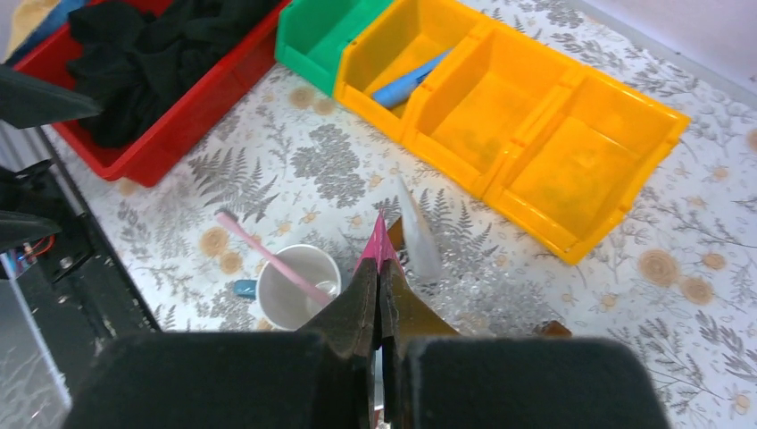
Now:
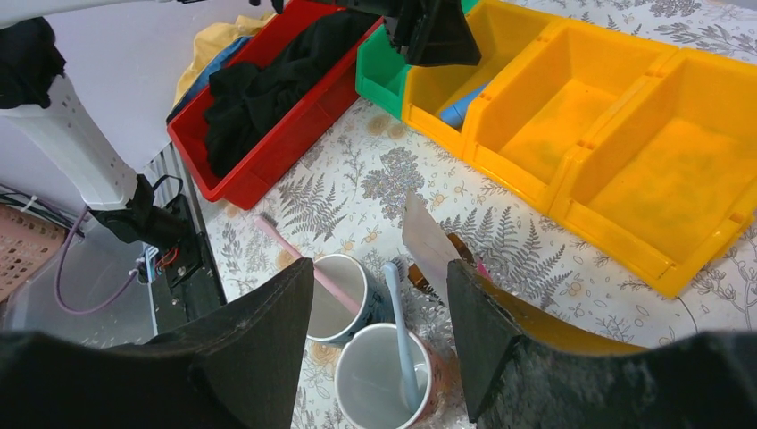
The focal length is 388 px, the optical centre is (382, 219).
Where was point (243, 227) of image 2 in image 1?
[147, 207]
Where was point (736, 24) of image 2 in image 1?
[606, 43]
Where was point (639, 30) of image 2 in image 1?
[539, 35]
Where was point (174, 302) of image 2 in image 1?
[62, 300]
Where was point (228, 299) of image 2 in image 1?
[144, 293]
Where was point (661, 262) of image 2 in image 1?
[569, 239]
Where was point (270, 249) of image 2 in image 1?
[188, 232]
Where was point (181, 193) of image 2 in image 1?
[46, 168]
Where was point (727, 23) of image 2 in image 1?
[601, 41]
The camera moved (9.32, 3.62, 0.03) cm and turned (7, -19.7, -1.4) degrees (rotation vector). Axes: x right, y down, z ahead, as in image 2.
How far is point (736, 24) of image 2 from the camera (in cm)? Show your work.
In image 1: (606, 43)
Lens distortion: small
Corrected for the turn = (606, 43) rotated by (-7, 19.7, 1.4) degrees = (822, 60)
Disparity in x = 822 − 736 = 86 px
Pixels from centre = 822 − 382 = 440 px
Depth = (focal length × move right − pixels from centre × move ahead) ÷ disparity = (388 × 9.32 − 440 × 0.03) ÷ 86 = (3616.16 − 13.2) ÷ 86 = 3602.96 ÷ 86 = 41.9 cm
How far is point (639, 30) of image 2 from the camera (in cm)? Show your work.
In image 1: (539, 35)
Lens distortion: small
Corrected for the turn = (539, 35) rotated by (-7, 19.7, 1.4) degrees = (717, 62)
Disparity in x = 717 − 639 = 78 px
Pixels from centre = 717 − 382 = 335 px
Depth = (focal length × move right − pixels from centre × move ahead) ÷ disparity = (388 × 9.32 − 335 × 0.03) ÷ 78 = (3616.16 − 10.05) ÷ 78 = 3606.11 ÷ 78 = 46.2 cm
